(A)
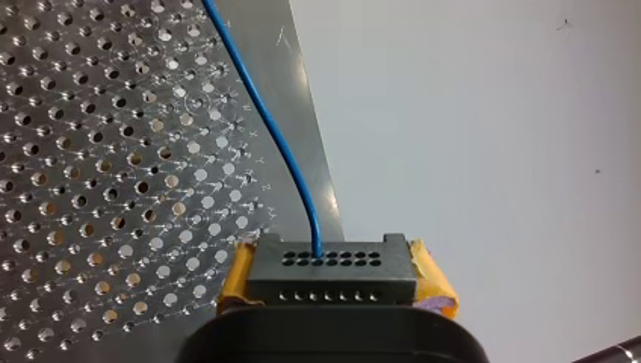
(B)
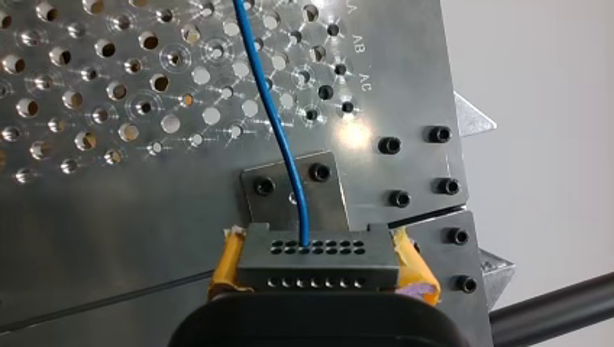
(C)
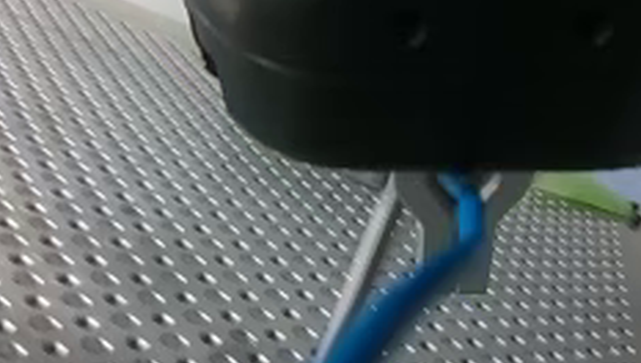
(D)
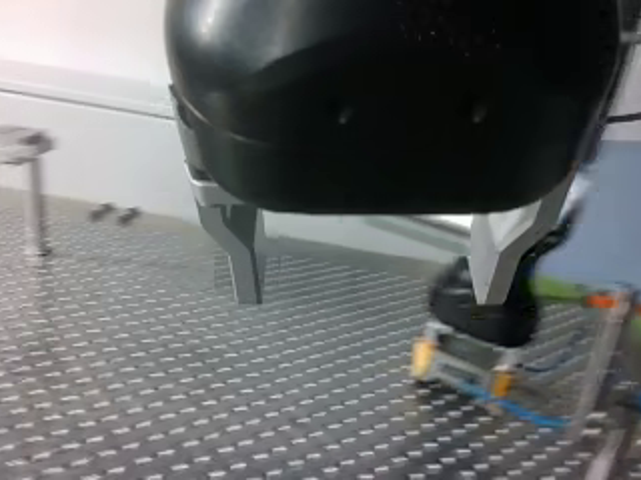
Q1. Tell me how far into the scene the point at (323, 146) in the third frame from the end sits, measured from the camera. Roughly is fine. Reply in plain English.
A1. Roughly 231 millimeters.

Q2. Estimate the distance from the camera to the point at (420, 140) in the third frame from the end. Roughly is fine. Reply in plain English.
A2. It's about 242 millimeters away.

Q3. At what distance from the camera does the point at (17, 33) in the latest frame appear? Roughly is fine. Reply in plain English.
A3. Looks like 1333 millimeters.

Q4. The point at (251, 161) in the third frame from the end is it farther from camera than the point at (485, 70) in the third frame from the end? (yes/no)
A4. No

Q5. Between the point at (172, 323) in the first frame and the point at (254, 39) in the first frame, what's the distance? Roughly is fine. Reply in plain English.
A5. Around 209 millimeters.

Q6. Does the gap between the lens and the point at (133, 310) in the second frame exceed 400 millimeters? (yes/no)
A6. No

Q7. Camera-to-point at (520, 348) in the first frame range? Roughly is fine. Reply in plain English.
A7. The point at (520, 348) in the first frame sits about 433 millimeters away.

